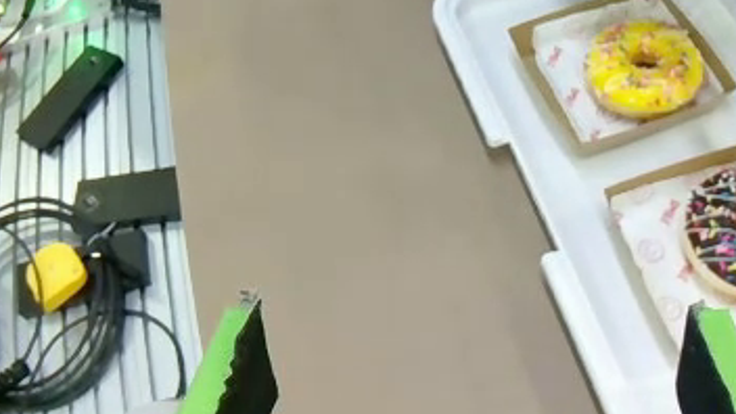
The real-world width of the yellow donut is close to 3.7 inches.
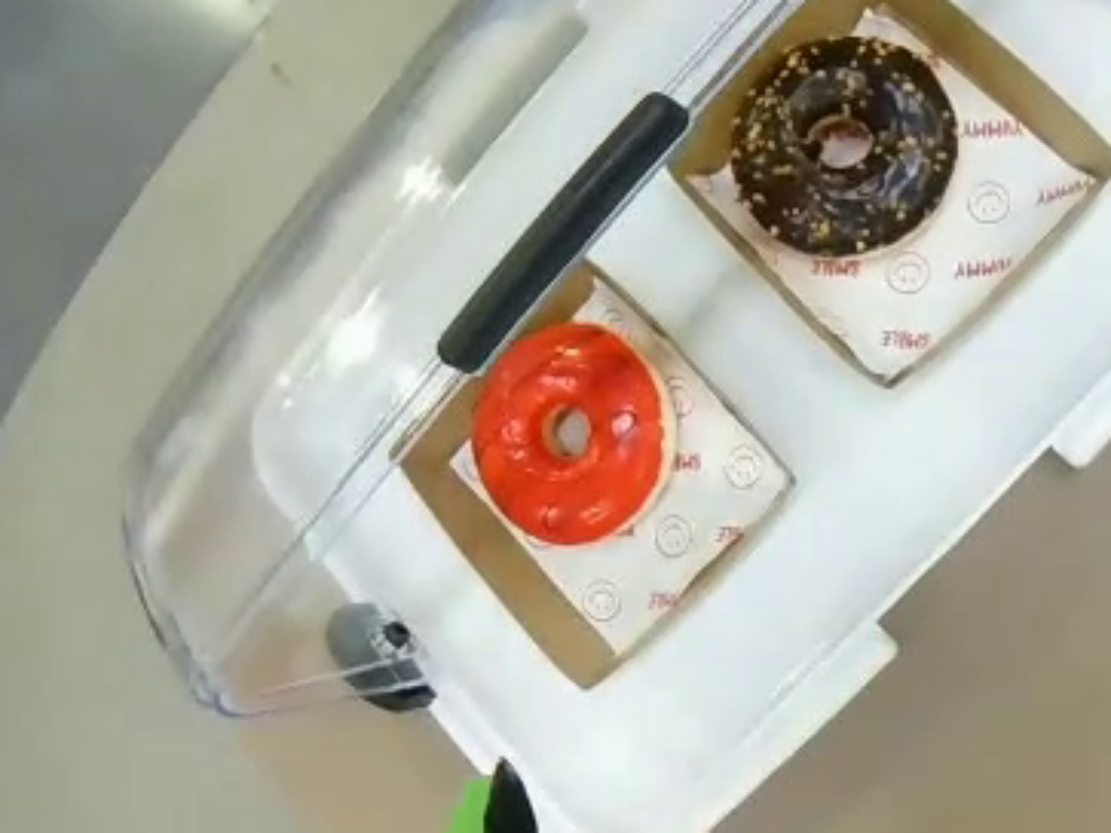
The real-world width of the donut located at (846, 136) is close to 3.6 inches.
